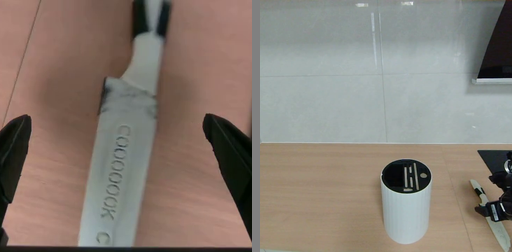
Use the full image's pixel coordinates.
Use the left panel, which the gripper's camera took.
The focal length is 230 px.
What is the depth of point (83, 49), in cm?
20.8
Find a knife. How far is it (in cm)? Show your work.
Position in the image: (125, 174)
Endpoints: (98, 119), (155, 128)
Size in pixels = √((155 − 98)² + (128 − 119)²) = 58 px
Physical size ≈ 4.6 cm
Depth = focal length × physical size ÷ size in pixels = 230 × 4.6 ÷ 58 = 18.2 cm
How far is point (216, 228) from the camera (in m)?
0.188
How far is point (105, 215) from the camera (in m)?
0.174
